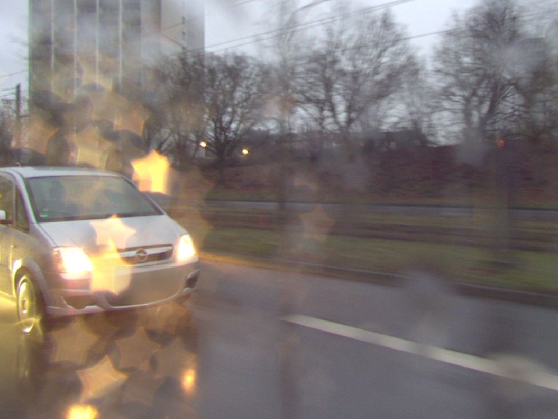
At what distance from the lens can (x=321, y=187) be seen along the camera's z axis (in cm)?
3670

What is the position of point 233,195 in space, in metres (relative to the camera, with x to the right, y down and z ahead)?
(-3.34, -1.10, 40.65)

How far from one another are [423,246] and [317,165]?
3153 centimetres

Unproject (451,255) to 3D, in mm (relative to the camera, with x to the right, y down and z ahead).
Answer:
(2908, 760, 8666)

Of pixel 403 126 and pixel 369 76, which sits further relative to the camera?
pixel 403 126

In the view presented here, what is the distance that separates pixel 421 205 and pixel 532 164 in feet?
26.6

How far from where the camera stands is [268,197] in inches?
1490

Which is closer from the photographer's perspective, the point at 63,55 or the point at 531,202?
the point at 63,55

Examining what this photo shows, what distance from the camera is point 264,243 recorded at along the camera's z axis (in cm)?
1123

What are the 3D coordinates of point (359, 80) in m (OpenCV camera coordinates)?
(5.59, -8.71, 35.77)

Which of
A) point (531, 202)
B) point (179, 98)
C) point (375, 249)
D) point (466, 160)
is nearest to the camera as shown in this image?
point (375, 249)

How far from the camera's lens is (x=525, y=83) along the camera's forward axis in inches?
955

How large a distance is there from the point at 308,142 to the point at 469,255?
34.0 metres

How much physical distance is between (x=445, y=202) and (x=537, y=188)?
16.0 feet

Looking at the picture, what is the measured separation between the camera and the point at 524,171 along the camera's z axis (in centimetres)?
2898

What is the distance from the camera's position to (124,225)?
256 inches

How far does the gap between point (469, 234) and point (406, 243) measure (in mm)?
2184

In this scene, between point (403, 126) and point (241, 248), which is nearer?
point (241, 248)

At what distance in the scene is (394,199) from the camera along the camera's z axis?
31.3 m

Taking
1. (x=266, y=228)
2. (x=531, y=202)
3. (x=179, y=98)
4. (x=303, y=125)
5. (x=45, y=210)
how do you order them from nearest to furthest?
(x=45, y=210)
(x=266, y=228)
(x=531, y=202)
(x=179, y=98)
(x=303, y=125)

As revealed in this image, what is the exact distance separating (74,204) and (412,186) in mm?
26892

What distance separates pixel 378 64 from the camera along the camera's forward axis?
3246 cm

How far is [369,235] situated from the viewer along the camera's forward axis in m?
11.7
